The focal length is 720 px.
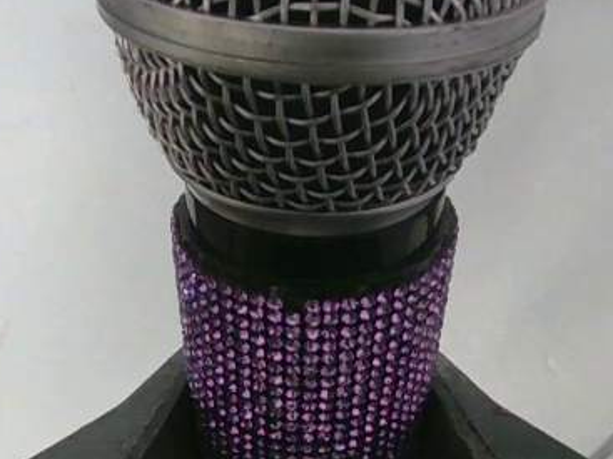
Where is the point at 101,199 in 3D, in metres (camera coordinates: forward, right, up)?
(0.340, -0.096, 0.014)

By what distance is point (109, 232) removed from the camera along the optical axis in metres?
0.340

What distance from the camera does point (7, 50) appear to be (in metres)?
0.341

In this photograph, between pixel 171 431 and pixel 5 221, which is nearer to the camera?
pixel 171 431

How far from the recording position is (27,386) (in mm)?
344

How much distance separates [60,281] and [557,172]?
9.30 inches

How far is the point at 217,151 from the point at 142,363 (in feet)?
0.925

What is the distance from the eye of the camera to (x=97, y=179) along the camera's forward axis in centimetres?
34.0

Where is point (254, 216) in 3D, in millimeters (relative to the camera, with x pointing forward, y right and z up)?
(82, -6, 1)

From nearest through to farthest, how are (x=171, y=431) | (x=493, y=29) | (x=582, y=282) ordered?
(x=493, y=29) → (x=171, y=431) → (x=582, y=282)

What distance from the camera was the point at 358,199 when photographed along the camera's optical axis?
79 millimetres

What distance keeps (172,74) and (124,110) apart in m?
0.277

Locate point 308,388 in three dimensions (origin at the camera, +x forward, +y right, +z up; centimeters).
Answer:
(9.4, 0.0, -2.1)

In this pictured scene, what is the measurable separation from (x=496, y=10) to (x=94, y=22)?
0.301 meters

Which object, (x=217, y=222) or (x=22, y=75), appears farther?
(x=22, y=75)

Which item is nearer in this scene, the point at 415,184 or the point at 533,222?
the point at 415,184

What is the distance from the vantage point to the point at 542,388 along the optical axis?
329mm

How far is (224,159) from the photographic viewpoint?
3.03 inches

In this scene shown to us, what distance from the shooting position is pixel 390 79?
6.8cm

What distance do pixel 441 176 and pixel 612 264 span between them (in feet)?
0.897

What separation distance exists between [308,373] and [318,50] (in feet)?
0.144

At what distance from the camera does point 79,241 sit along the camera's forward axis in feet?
1.118

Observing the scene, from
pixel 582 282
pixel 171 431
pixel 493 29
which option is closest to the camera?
pixel 493 29
